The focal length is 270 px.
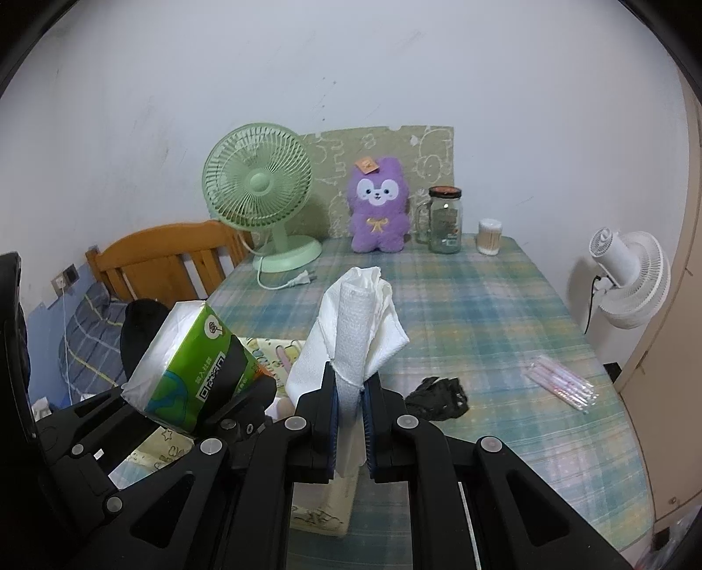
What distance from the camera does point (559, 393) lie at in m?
0.237

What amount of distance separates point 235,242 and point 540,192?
84.5 cm

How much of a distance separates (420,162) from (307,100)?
12.20 inches

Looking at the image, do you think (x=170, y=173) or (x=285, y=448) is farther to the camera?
(x=170, y=173)

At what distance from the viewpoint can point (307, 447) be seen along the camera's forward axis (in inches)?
2.82

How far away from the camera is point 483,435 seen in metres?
0.231

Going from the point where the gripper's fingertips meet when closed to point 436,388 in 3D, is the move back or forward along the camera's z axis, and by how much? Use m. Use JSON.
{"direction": "forward", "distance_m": 0.129}

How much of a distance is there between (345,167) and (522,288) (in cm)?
47.5

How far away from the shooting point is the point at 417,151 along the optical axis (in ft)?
1.796

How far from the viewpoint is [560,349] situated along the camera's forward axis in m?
0.296

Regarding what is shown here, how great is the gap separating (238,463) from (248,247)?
66.3cm

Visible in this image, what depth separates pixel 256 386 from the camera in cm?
12.4

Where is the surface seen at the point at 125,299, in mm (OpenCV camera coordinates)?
(-1034, -12, 932)

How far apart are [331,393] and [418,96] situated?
0.643 metres

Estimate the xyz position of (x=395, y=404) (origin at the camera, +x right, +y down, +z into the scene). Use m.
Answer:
(0.017, 0.036, 0.090)

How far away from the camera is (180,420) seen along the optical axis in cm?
8.5

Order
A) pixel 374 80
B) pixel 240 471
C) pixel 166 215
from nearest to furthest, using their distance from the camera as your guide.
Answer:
pixel 240 471, pixel 374 80, pixel 166 215

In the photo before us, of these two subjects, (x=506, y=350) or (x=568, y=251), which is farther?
(x=568, y=251)

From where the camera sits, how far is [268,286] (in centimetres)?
53.2

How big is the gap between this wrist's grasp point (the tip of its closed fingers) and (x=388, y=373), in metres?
0.205

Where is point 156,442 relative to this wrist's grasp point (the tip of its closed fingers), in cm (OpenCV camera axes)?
(-18.7, 9.9, 5.6)

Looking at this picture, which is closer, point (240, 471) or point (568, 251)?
point (240, 471)

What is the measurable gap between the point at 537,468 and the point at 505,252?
49.2 centimetres

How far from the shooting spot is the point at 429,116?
491 mm

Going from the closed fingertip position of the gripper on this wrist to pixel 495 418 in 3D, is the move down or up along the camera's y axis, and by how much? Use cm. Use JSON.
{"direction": "down", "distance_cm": 9.1}

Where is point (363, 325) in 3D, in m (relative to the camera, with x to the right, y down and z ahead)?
(0.005, 0.008, 0.095)

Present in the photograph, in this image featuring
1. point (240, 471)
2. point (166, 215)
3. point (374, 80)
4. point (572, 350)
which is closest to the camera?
point (240, 471)
